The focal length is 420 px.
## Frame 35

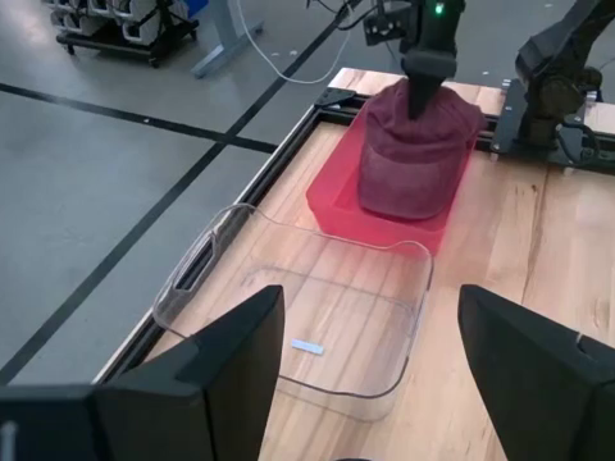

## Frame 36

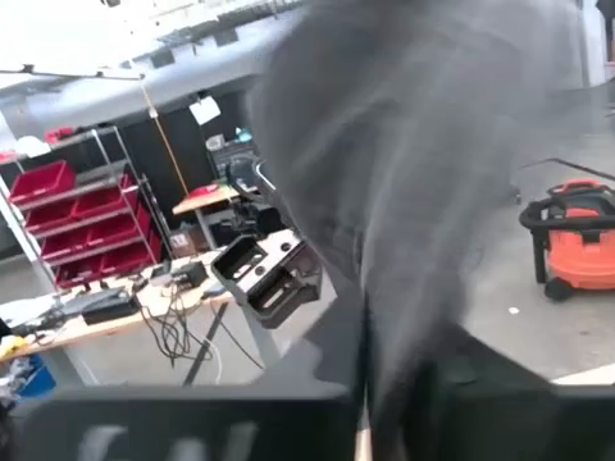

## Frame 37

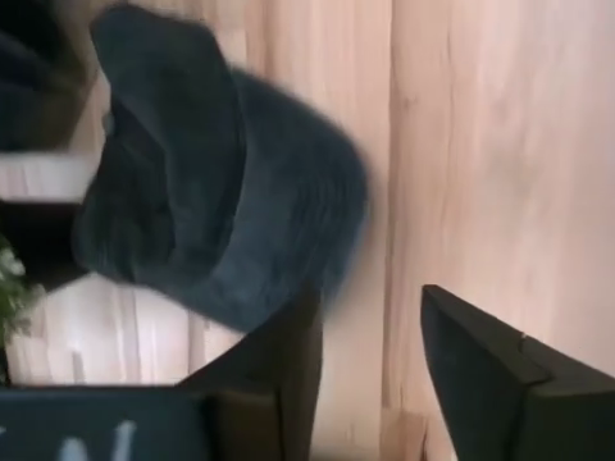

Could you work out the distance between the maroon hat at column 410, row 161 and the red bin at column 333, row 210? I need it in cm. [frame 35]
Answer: Looks like 11.9 cm.
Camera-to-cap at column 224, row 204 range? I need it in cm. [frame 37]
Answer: The camera is 23.9 cm from the cap at column 224, row 204.
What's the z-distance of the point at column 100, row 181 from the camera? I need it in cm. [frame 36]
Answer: Maybe 491.7 cm.
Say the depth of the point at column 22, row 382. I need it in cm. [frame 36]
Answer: About 300.4 cm from the camera.
